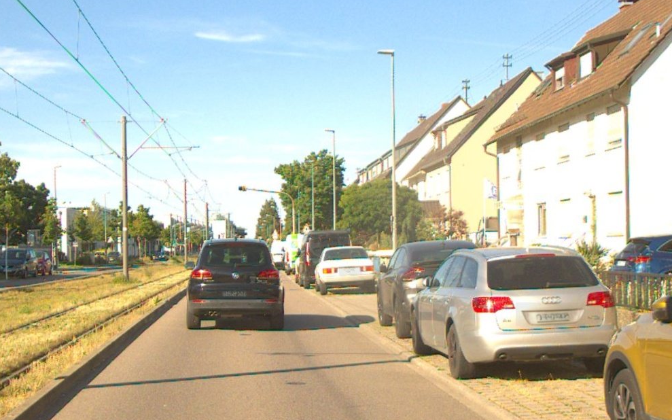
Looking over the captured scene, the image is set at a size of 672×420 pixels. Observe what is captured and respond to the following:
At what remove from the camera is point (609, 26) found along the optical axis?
47795 millimetres

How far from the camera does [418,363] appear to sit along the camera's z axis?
14.9m

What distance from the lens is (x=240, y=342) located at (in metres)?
17.7

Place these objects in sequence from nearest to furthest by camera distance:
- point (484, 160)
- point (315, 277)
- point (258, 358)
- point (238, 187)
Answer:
point (258, 358) < point (315, 277) < point (484, 160) < point (238, 187)

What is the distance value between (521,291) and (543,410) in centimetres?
208

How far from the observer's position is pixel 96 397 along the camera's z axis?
1097 centimetres

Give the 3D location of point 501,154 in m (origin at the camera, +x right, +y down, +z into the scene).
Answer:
(7.62, -2.44, 51.93)

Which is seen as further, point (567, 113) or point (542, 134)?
point (542, 134)

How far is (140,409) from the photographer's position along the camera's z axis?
10374mm

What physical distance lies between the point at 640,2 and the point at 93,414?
39.9m

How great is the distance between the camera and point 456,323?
13.1 meters

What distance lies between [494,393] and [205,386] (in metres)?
3.13

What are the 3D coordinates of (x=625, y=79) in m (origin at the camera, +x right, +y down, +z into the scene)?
(8.84, -3.79, 34.65)

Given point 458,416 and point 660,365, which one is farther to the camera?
point 458,416

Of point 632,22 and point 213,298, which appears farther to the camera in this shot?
point 632,22

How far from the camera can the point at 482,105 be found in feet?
228

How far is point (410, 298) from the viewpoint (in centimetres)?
1810

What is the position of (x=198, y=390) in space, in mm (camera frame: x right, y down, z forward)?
(-1492, 1864, 11782)

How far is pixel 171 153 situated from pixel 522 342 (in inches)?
1513

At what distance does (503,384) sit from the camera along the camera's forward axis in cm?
1219

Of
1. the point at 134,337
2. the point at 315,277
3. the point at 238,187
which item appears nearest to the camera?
the point at 134,337

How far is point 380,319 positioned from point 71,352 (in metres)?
8.58

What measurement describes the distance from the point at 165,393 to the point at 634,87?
26198mm
